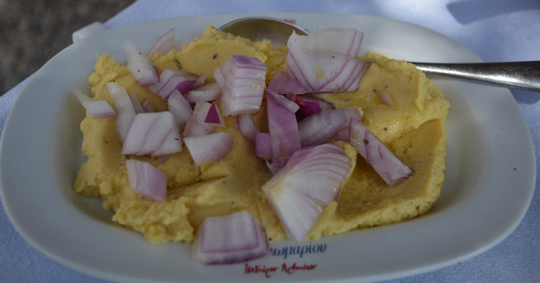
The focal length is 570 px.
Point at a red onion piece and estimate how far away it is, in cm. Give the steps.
Location: (306, 187)
Opposite edges: (281, 225), (336, 145)
Size in pixels = √((336 - 281)² + (225 - 145)²) = 97 px
Actual size ≈ 3.7 cm
Distance from the camera = focal length × actual size / size in pixels = 570 × 3.7 / 97 = 21.7 cm
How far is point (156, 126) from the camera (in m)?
0.237
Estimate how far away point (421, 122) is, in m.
0.258
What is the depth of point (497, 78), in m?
0.278
